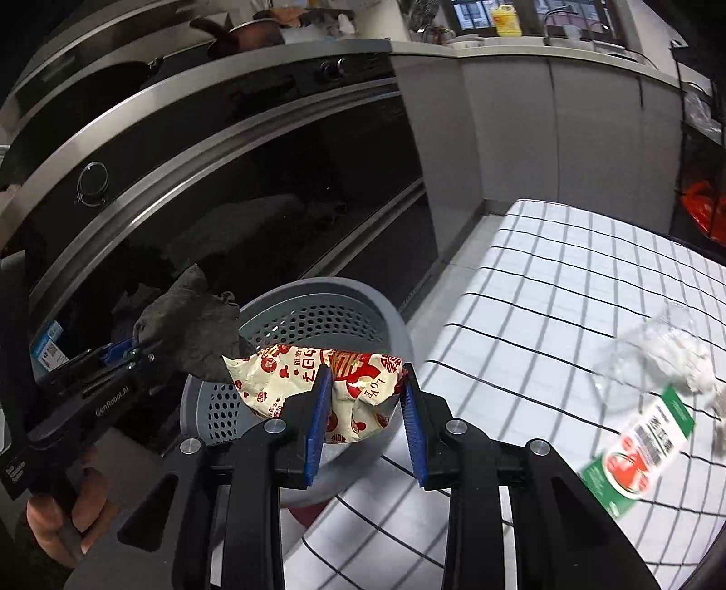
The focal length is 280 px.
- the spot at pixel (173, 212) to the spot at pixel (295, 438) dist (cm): 36.7
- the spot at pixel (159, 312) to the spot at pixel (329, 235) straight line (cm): 39.5
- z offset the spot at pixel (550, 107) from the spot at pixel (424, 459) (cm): 56.4
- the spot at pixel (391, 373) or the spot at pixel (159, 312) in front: spot at pixel (391, 373)
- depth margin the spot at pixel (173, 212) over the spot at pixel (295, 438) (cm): 21.9
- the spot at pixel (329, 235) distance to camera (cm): 52.6
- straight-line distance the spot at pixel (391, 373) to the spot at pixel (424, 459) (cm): 5.1
